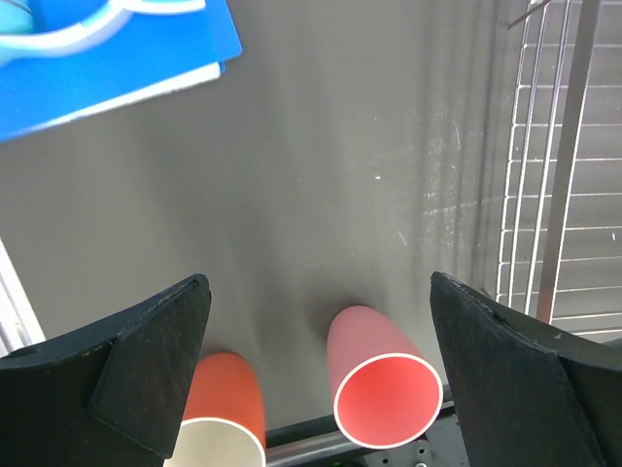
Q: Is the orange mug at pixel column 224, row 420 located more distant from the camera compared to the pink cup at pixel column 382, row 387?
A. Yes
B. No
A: B
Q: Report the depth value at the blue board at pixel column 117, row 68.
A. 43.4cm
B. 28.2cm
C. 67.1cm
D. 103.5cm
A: B
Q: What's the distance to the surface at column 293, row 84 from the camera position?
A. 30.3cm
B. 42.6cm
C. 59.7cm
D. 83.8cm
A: A
